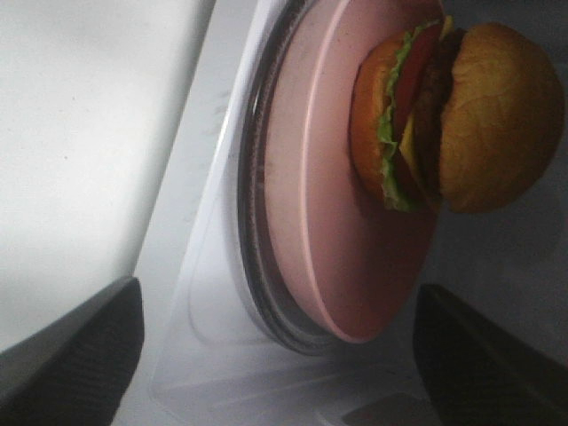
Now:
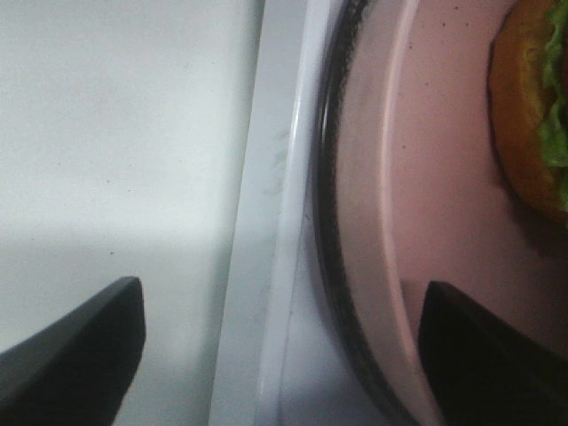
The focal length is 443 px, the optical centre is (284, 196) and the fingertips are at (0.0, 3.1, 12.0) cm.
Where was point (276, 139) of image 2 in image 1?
[218, 97]
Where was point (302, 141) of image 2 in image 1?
[238, 101]
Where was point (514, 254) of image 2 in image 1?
[347, 207]
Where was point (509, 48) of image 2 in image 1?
[370, 69]
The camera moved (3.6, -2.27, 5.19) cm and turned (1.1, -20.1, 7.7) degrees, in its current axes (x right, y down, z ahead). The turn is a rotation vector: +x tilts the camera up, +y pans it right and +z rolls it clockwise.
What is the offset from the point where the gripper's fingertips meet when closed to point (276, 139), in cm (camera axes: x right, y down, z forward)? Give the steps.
Match in image 1: (218, 97)
Lens distortion: small
Corrected for the turn = (218, 97) rotated by (-1.1, 20.1, -7.7) degrees = (362, 105)
Disparity in x = 362 − 276 = 86 px
Pixels from centre = 362 − 284 = 78 px
Depth = (focal length × move right − pixels from centre × move ahead) / disparity = (443 × 3.6 − 78 × 5.19) / 86 = (1594.8 − 404.82) / 86 = 1189.98 / 86 = 13.8 cm
Right of the camera = (x − centre x) × depth / focal length = (276 − 284) × 13.8 / 443 = -0.2 cm
Down from the camera = (y − centre y) × depth / focal length = (139 − 196) × 13.8 / 443 = -1.8 cm
Offset = (right, down, depth) − fingertips = (-0.2, -1.8, 13.8) − (0.0, 3.1, 12.0) = (-0.2, -4.9, 1.8) cm
Between the fingers? no
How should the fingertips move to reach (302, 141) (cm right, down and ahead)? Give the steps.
Match in image 1: (238, 101)
Lens distortion: small
Corrected for the turn = (238, 101) rotated by (-1.1, 20.1, -7.7) degrees = (383, 105)
Disparity in x = 383 − 302 = 81 px
Pixels from centre = 383 − 284 = 99 px
Depth = (focal length × move right − pixels from centre × move ahead) / disparity = (443 × 3.6 − 99 × 5.19) / 81 = (1594.8 − 513.81) / 81 = 1080.99 / 81 = 13.3 cm
Right of the camera = (x − centre x) × depth / focal length = (302 − 284) × 13.3 / 443 = 0.5 cm
Down from the camera = (y − centre y) × depth / focal length = (141 − 196) × 13.3 / 443 = -1.7 cm
Offset = (right, down, depth) − fingertips = (0.5, -1.7, 13.3) − (0.0, 3.1, 12.0) = (0.5, -4.8, 1.3) cm
Between the fingers? no
